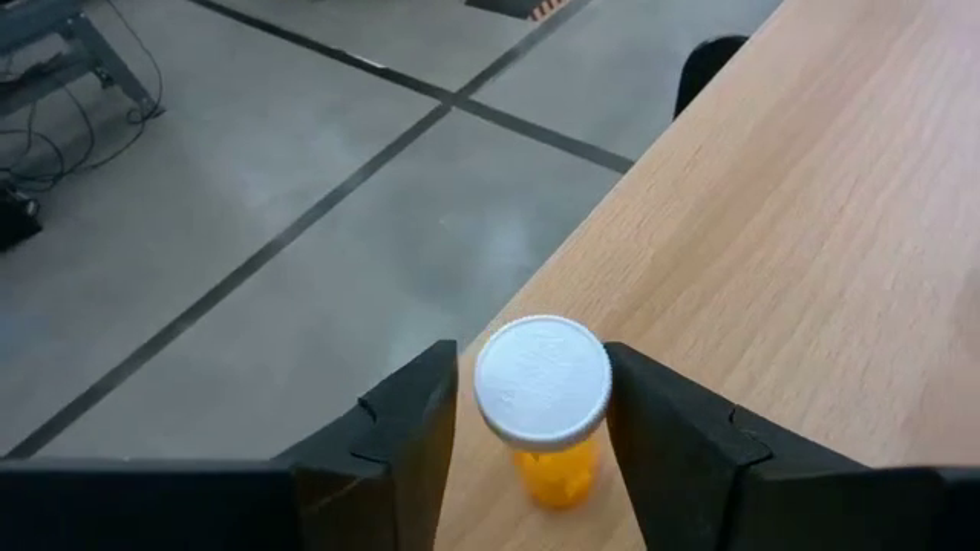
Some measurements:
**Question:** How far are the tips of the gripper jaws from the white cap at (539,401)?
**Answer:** 0.021 m

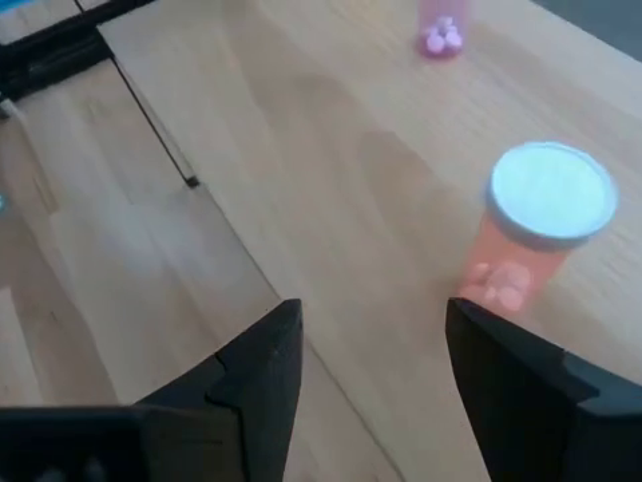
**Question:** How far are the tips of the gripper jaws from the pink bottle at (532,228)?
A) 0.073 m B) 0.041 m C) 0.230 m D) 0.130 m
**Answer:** B

